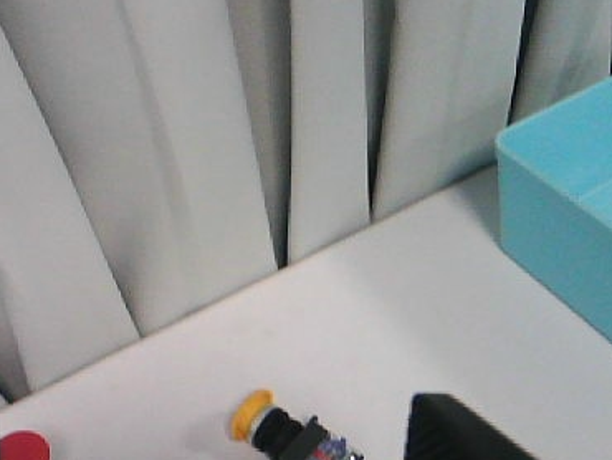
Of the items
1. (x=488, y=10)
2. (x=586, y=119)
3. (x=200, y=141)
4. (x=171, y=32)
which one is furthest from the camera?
(x=586, y=119)

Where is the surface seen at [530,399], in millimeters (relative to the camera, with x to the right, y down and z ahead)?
(139, 106, 525)

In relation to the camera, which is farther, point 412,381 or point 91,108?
point 412,381

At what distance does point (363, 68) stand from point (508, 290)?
0.193 m

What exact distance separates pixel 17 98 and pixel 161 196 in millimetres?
123

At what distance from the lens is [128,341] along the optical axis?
588 millimetres

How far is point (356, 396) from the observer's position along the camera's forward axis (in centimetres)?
54.1

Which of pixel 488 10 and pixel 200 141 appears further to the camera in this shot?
pixel 488 10

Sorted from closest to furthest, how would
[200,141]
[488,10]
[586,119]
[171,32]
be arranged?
[171,32], [200,141], [488,10], [586,119]

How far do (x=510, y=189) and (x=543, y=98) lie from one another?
0.129 m

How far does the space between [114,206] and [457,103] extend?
10.02 inches

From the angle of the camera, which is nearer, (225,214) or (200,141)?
(200,141)

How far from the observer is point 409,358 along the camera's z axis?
558mm

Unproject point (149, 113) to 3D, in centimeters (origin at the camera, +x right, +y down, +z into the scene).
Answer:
(-8.7, -6.5, 44.7)

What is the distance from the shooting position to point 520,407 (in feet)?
1.713

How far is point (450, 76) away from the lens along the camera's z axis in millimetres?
564

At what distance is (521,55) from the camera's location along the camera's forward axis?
0.630 metres

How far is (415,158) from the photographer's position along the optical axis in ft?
2.024

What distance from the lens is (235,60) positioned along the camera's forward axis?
46.6 cm

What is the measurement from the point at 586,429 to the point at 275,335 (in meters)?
0.208

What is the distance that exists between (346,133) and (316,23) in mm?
105

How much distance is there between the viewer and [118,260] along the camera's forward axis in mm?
550

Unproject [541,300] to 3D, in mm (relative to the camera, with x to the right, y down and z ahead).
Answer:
(161, 49, 579)
